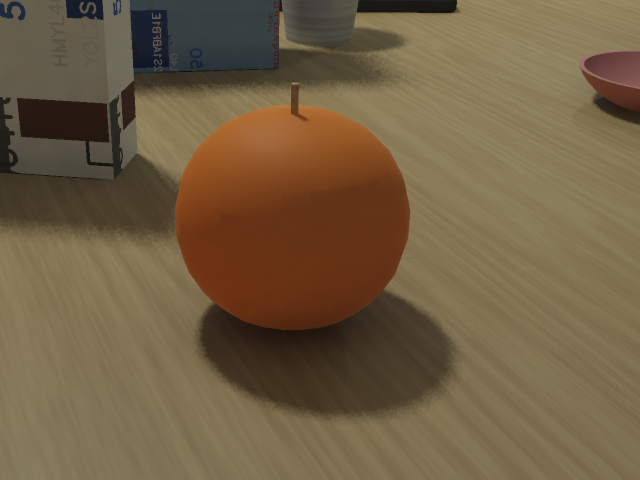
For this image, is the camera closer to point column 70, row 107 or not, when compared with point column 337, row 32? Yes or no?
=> yes
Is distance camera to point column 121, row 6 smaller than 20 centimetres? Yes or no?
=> no
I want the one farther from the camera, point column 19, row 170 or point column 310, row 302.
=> point column 19, row 170
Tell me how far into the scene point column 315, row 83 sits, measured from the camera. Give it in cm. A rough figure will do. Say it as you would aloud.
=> sixty-three centimetres
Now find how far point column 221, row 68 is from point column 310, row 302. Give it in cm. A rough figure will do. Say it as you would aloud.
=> thirty-six centimetres
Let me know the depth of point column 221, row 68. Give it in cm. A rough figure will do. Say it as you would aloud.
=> sixty-four centimetres
